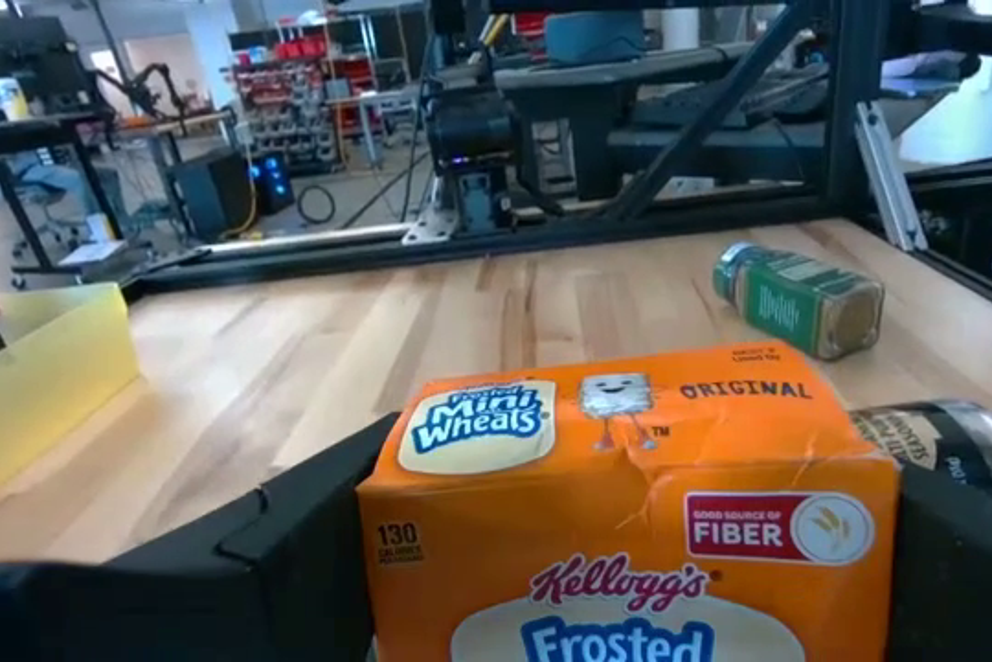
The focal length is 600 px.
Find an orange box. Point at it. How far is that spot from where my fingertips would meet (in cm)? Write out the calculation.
Where the fingertips would meet: pixel (600, 440), depth ≈ 11.0 cm
Orange box: pixel (627, 512), depth ≈ 7.5 cm
Ahead = object depth - fingertip depth = 7.5 - 11.0 = -3.5 cm
Right of the fingertips ≈ 0.0 cm
Down from the fingertips ≈ 0.3 cm
Total distance = √(ahead² + right² + down²) = √((-3.5)² + 0.0² + 0.3²) = 3.5 cm
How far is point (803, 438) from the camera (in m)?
0.077
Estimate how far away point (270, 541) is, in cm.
6.2
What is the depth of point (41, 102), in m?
3.191
